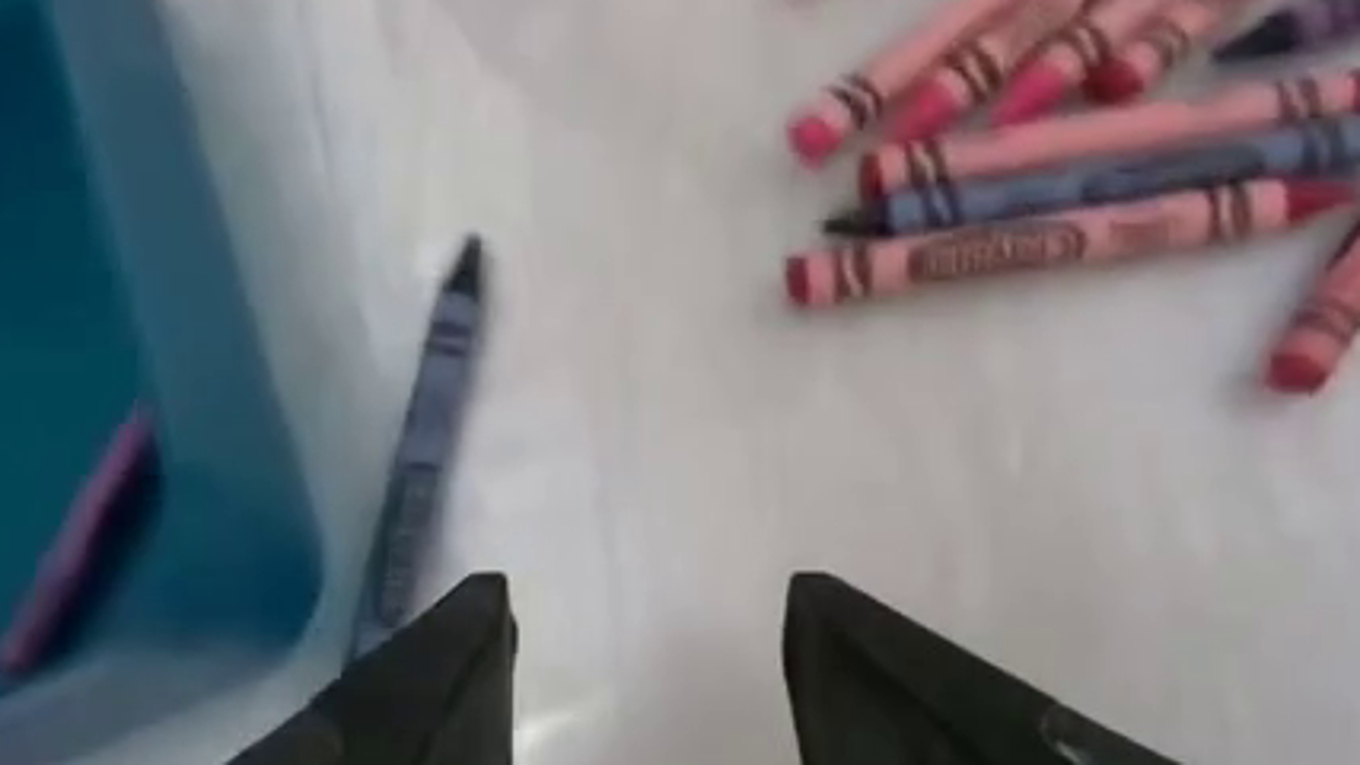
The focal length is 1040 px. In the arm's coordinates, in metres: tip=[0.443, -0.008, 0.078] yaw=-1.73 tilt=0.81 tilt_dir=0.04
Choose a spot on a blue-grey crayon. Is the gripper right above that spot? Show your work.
Blue-grey crayon: at (1332, 145)
Going straight down, the gripper lands at: (704, 743)
Error right in the picture: about 0.111 m
Error up in the picture: about 0.088 m
Picture right, in the arm's axes = (cos(yaw), sin(yaw)) = (cos(-1.73), sin(-1.73)) = (-0.159, -0.987)
Picture up, in the arm's axes = (-sin(yaw), cos(yaw)) = (0.987, -0.159)
Move = error right * picture right + error up * picture up = 0.111 * (-0.159, -0.987) + 0.088 * (0.987, -0.159) = (0.069, -0.124) m
Target = tip + move = (0.443, -0.008) + (0.069, -0.124) = (0.512, -0.132) m
Distance to move = sqrt(0.069^2 + (-0.124)^2) = 0.142 m
Lined up (within 0.02 m)? 0.142 >= 0.02, so no
